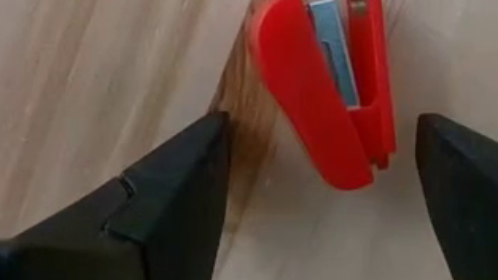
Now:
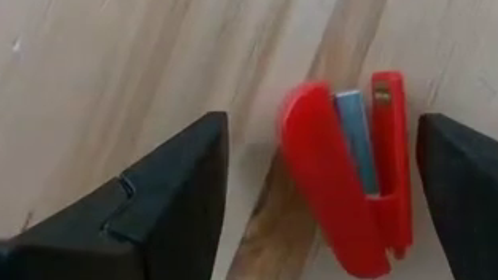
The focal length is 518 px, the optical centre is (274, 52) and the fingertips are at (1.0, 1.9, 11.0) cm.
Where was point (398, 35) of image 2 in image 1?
out of view
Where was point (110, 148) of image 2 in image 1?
[52, 57]
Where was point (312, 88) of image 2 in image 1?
out of view
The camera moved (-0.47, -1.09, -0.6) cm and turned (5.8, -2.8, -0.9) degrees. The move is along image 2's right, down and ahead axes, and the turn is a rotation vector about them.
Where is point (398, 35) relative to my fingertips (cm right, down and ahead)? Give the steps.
In image 1: out of view, so can't triangulate
Depth by eye ≈ 12.4 cm
Right of the camera = (x − centre x) × depth / focal length = (398 − 274) × 12.4 / 518 = 3.0 cm
Down from the camera = (y − centre y) × depth / focal length = (35 − 52) × 12.4 / 518 = -0.4 cm
From the fingertips = (right, down, depth) − fingertips = (3.0, -0.4, 12.4) − (1.0, 1.9, 11.0) = (2.0, -2.3, 1.4) cm
Between the fingers? no
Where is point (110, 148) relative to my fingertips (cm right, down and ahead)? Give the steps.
In image 1: (52, 57)
Lens distortion: small
With the camera's turn undone = (52, 57) rotated by (-5.8, 2.8, 0.9) degrees = (80, 106)
Parallax in y = 106 − 148 = -42 px
Pixels from centre = 106 − 52 = 54 px
Depth = (focal length × move down − pixels from centre × move ahead) / parallax = (518 × (-1.09) − 54 × (-0.6)) / (-42) = (-564.62 − (-32.4)) / (-42) = -532.22 / (-42) = 12.7 cm
Right of the camera = (x − centre x) × depth / focal length = (110 − 274) × 12.7 / 518 = -4.0 cm
Down from the camera = (y − centre y) × depth / focal length = (148 − 52) × 12.7 / 518 = 2.4 cm
From the fingertips = (right, down, depth) − fingertips = (-4.0, 2.4, 12.7) − (1.0, 1.9, 11.0) = (-5.0, 0.5, 1.7) cm
Between the fingers? no
